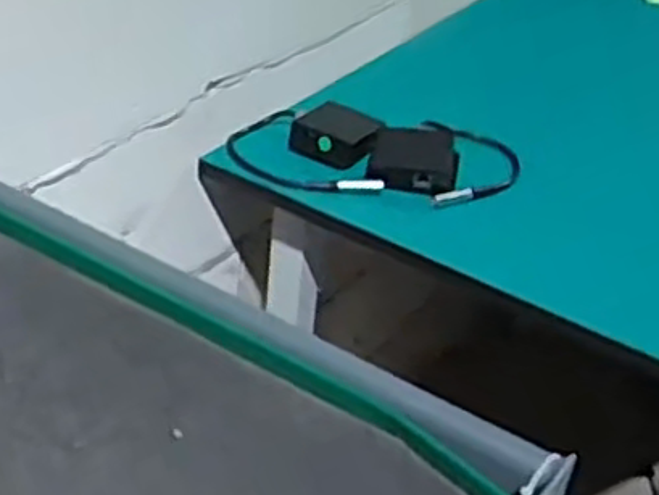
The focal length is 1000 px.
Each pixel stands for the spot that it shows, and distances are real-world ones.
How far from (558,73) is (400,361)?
504 mm

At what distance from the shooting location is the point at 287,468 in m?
0.46

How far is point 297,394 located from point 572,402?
971mm

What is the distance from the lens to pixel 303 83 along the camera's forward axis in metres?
1.49

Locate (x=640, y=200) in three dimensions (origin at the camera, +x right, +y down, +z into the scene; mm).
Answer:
(347, -52, 1176)

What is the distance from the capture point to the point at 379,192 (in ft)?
3.05

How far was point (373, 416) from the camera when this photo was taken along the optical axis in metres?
0.49

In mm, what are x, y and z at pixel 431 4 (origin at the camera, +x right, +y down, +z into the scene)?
(137, -334, 1406)

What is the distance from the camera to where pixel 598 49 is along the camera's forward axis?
1256 mm

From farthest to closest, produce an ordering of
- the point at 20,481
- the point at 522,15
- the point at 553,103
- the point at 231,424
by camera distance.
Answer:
the point at 522,15, the point at 553,103, the point at 231,424, the point at 20,481

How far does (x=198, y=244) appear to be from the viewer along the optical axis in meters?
1.02

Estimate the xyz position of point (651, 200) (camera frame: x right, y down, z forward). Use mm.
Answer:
(354, -51, 1159)

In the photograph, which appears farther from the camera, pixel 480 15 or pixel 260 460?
pixel 480 15

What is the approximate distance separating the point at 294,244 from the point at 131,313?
46.0 cm

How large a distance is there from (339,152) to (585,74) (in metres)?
0.42

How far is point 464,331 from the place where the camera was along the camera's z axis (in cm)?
144.8

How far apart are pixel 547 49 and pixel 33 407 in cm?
97.6

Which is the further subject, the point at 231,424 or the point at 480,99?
the point at 480,99

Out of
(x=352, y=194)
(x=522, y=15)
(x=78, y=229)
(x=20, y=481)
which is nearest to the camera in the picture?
(x=20, y=481)

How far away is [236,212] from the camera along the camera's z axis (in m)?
1.07

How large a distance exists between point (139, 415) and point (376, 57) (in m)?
1.02

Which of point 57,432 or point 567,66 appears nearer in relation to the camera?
point 57,432

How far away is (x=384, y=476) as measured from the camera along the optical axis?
1.507 ft
